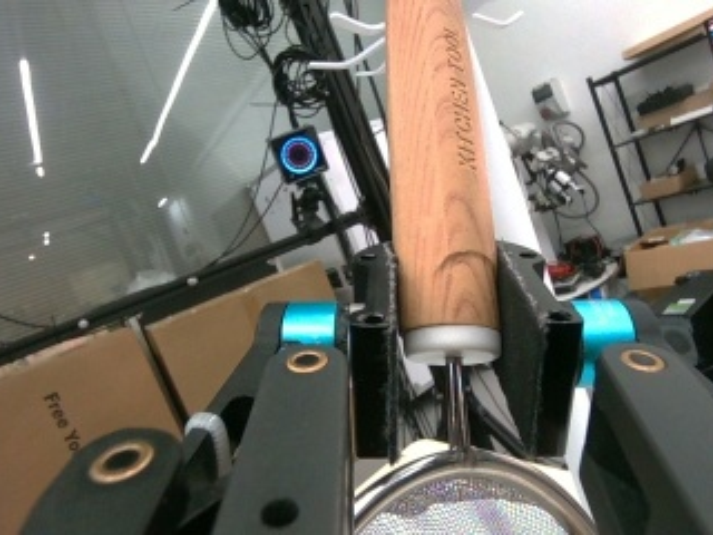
(1) Looking at this photo, is the handle at pixel (440, 168) farther from the camera than the spot at (558, 52)?
a) No
b) Yes
Solution: a
(2) Which object has the greater depth, the spot at (215, 137) or the spot at (315, 105)?
a) the spot at (315, 105)
b) the spot at (215, 137)
Solution: b
(3) From where this photo was taken, how far away is the spot at (148, 117)?
a) 4.46m
b) 2.82m
Solution: b
